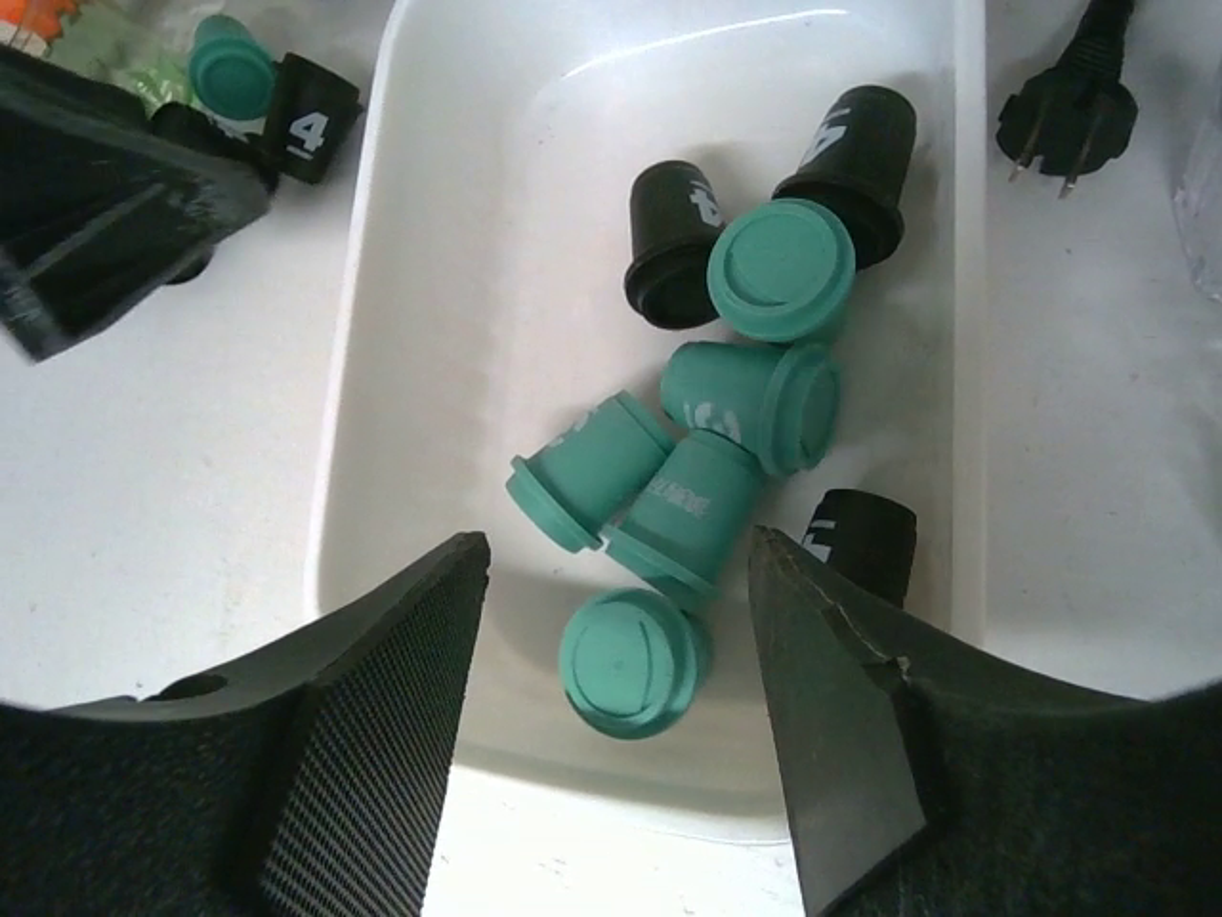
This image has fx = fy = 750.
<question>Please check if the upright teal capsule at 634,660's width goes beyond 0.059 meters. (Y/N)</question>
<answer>N</answer>
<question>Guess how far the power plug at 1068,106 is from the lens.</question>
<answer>18.2 centimeters</answer>
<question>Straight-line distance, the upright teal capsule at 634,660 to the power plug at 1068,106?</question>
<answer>17.1 centimeters</answer>
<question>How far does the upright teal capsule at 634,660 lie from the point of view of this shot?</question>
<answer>17.8 centimeters</answer>
